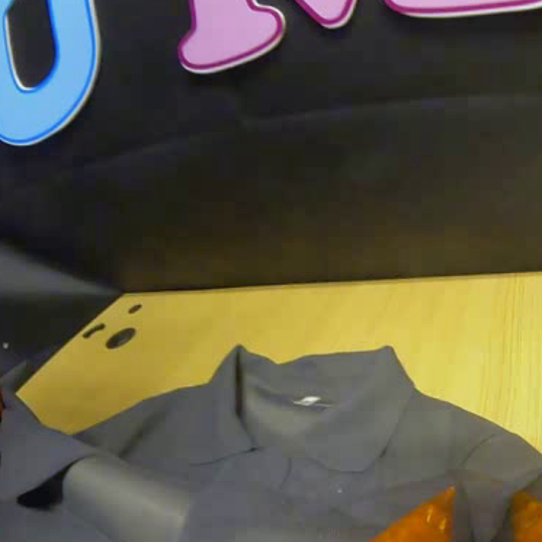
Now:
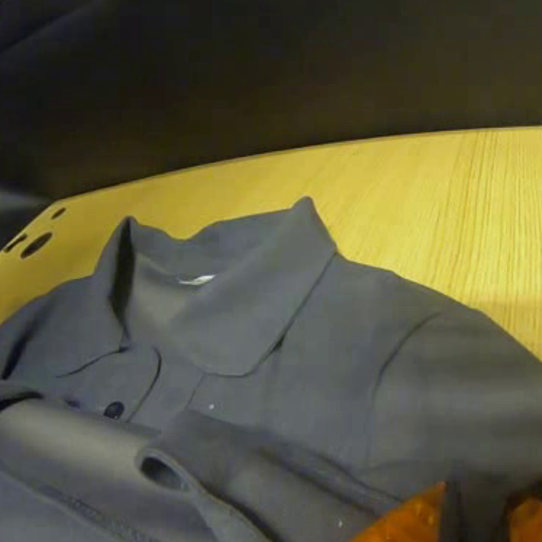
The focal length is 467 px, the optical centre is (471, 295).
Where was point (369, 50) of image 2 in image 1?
[425, 211]
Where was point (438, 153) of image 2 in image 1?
[478, 296]
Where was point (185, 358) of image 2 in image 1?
[314, 460]
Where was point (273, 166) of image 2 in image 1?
[343, 297]
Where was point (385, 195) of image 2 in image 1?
[442, 336]
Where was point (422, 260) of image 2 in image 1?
[474, 393]
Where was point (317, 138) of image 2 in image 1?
[378, 274]
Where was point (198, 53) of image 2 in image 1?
[279, 198]
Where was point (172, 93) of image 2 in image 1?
[253, 226]
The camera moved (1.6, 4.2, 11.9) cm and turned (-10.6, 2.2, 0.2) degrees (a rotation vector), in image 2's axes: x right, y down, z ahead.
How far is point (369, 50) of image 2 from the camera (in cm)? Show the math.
Match in image 1: (425, 211)
Lens distortion: too large to triangulate
Estimated depth ~ 32.2 cm
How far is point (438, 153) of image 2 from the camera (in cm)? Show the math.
Match in image 1: (478, 296)
Lens distortion: too large to triangulate
Estimated depth ~ 36.6 cm
